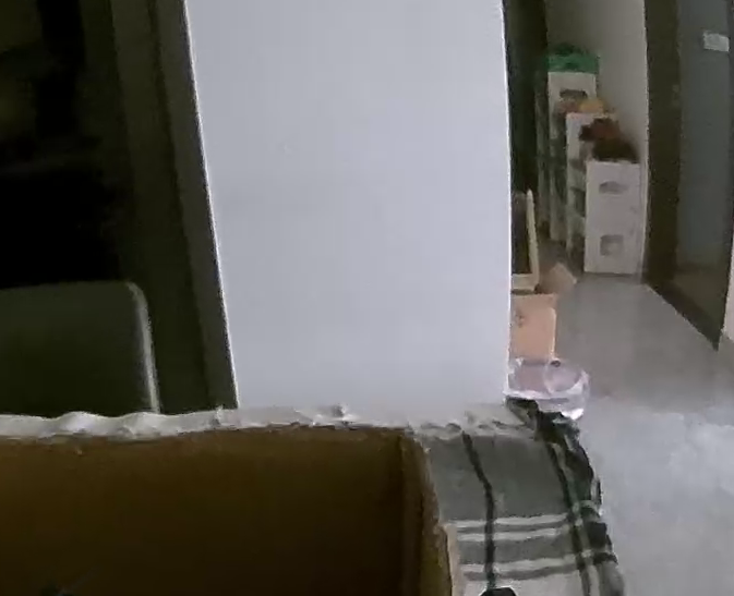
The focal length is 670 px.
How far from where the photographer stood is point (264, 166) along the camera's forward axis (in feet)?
4.196

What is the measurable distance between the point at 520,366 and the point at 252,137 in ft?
3.064

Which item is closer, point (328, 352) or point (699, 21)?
point (328, 352)

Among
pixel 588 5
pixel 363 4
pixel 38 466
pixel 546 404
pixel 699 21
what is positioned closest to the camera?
pixel 38 466

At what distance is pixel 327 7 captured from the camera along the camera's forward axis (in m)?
1.183

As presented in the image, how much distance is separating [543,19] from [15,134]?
3.564 meters

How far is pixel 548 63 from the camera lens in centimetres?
372.1

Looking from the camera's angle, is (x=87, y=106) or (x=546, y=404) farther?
(x=546, y=404)

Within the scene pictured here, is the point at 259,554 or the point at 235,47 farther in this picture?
the point at 235,47

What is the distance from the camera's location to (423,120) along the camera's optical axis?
4.115 feet

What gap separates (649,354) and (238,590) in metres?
2.448

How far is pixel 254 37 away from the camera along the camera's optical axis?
119.9cm

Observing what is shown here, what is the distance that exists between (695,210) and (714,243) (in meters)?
0.235

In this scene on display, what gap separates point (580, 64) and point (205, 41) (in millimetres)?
3080

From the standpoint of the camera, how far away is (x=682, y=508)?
5.045 feet

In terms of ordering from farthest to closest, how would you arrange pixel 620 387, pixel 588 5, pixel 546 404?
pixel 588 5
pixel 620 387
pixel 546 404

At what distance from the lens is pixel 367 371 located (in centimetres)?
141.6

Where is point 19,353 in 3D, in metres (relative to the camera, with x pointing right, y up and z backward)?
(-0.372, -0.051, -0.655)

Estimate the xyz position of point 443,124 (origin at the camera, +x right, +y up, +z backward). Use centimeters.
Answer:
(15.0, 33.3, -125.6)

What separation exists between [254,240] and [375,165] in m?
0.282

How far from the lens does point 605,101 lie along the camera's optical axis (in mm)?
3602

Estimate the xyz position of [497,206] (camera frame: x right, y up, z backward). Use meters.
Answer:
(0.259, 0.184, -1.308)

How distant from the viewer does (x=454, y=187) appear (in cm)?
129.5
